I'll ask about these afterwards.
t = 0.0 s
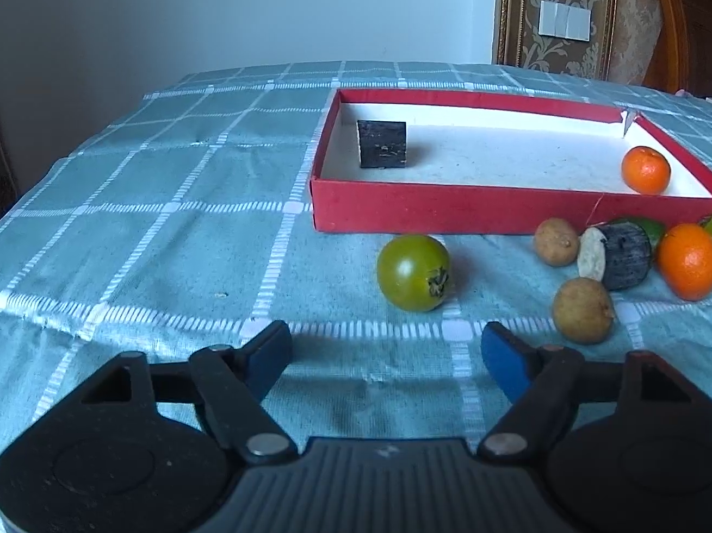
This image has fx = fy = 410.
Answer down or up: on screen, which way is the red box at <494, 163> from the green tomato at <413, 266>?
Up.

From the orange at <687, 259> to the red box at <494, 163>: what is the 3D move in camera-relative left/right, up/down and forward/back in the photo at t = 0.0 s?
Left 7.2 cm, then up 6.8 cm, then forward 14.3 cm.

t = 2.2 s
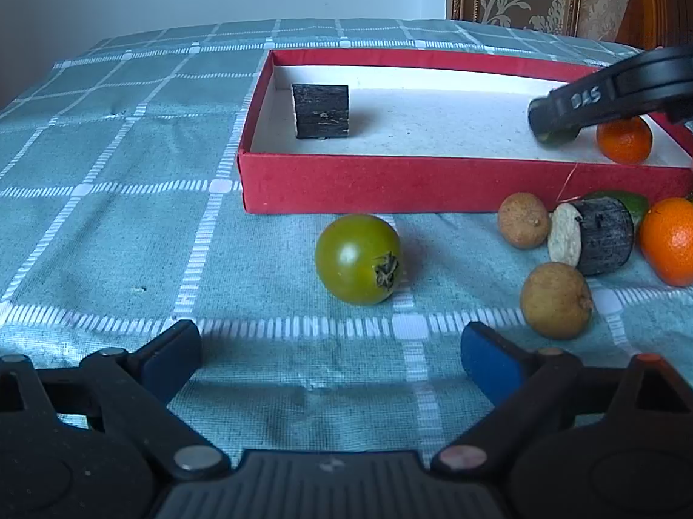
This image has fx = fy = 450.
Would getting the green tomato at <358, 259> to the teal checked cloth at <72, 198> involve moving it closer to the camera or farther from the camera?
Farther.

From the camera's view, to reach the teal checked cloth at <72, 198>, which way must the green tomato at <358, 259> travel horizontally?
Left.

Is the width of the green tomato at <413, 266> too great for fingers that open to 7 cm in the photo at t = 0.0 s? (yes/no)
No.

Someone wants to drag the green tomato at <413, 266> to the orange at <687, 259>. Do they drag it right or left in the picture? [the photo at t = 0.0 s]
Right.

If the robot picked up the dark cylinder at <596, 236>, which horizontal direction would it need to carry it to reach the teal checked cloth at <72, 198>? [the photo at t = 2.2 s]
Left.

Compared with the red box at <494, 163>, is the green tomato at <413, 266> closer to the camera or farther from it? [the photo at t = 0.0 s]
Closer.

